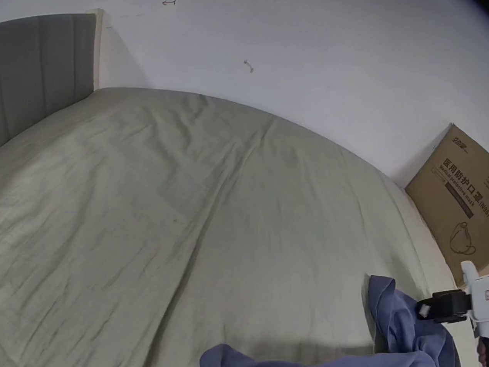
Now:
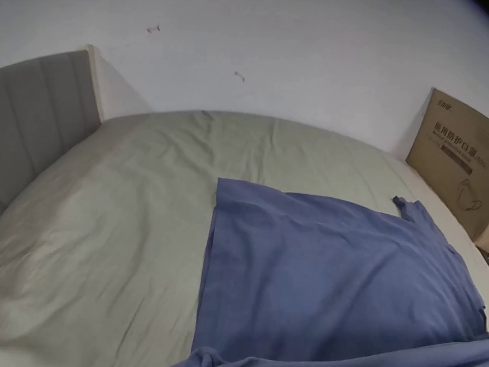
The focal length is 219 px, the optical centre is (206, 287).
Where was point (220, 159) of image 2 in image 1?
[197, 147]
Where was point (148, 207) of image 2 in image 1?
[95, 190]
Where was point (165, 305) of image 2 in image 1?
[76, 311]
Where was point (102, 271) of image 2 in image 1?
[27, 259]
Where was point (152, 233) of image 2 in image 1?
[88, 221]
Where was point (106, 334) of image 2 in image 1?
[14, 333]
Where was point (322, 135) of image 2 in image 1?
[321, 144]
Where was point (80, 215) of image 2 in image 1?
[28, 190]
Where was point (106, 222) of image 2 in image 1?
[48, 202]
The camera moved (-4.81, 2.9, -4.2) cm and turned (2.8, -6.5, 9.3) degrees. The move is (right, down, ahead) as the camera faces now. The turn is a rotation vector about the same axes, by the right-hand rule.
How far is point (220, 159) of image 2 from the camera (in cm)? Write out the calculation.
Same point in image 1: (197, 147)
Lens distortion: too large to triangulate
Depth ≈ 41.9 cm
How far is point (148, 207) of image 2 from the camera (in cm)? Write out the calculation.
Same point in image 1: (95, 190)
Lens distortion: too large to triangulate
Depth ≈ 31.9 cm
